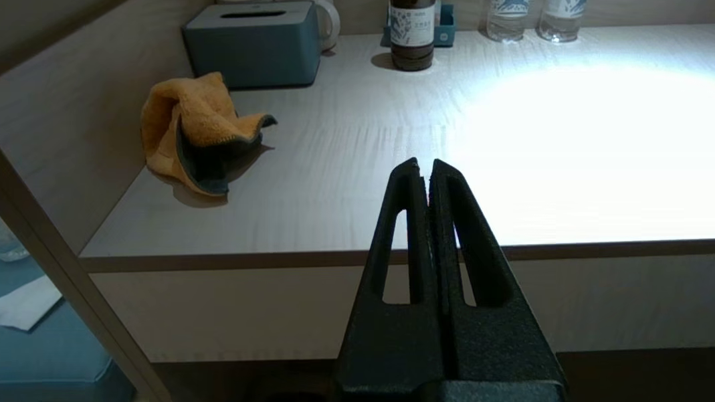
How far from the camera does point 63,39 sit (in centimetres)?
37.5

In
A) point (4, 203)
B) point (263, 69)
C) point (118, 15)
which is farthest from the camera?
point (263, 69)

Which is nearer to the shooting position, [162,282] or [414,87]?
[162,282]

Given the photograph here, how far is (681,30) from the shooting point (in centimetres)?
70.2

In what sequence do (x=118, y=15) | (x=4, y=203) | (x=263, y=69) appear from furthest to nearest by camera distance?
(x=263, y=69) > (x=118, y=15) > (x=4, y=203)

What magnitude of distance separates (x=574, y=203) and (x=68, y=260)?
1.485ft

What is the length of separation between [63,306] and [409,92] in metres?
0.575

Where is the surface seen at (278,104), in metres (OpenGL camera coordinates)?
(-0.104, 0.130, -0.586)

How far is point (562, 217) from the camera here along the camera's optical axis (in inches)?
15.03

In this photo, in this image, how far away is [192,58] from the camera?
59.7 cm

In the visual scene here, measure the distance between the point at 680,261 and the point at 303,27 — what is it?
0.497 meters

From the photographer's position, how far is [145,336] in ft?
1.497

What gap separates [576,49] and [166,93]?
0.604 meters

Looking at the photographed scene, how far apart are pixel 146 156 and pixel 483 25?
1.924 ft

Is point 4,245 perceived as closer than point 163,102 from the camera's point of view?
No

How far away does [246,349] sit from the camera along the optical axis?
0.468 meters

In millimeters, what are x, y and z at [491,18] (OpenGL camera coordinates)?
(224, 304, -703)

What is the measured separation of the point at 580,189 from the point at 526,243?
10.1 centimetres

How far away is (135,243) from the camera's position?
0.398m

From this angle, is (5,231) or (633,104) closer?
(633,104)

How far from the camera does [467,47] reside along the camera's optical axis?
0.704m

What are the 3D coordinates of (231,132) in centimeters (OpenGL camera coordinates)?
(-12.2, 6.8, -43.5)

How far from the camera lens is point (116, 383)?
58.7cm
